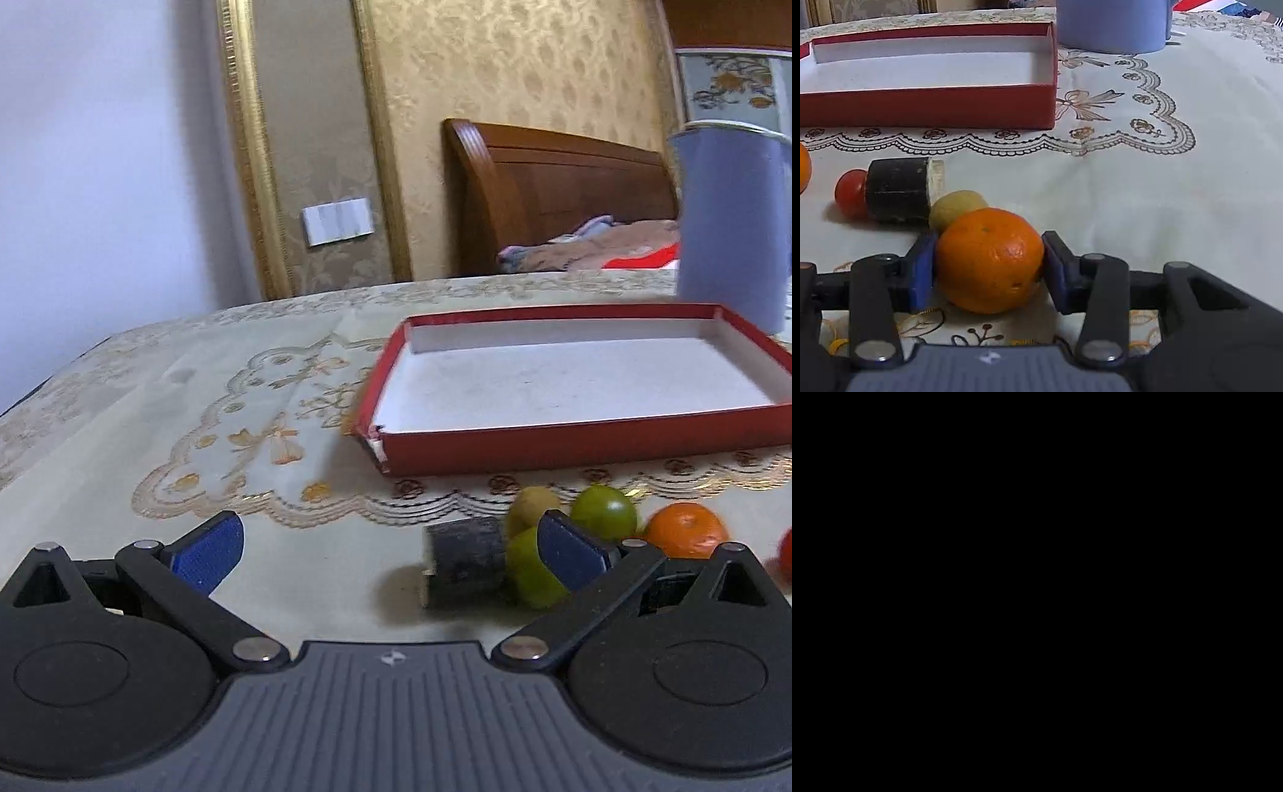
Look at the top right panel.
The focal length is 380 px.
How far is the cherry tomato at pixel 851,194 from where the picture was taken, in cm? 18
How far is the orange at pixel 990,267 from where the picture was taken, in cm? 12
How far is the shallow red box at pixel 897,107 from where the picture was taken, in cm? 26
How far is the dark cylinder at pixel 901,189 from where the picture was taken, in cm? 17
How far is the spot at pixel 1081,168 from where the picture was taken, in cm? 23
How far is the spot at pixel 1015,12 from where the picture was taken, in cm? 65
